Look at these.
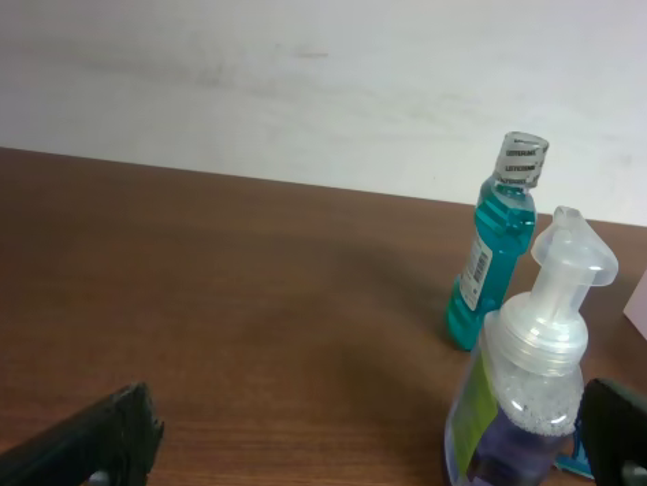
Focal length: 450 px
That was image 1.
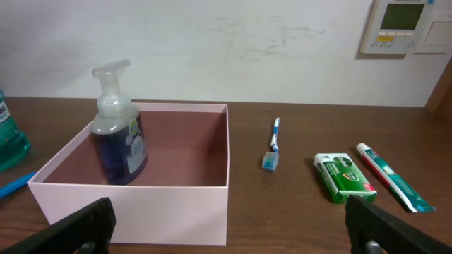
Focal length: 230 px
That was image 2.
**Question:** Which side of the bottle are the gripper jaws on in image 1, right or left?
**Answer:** left

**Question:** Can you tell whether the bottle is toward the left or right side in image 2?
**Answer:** left

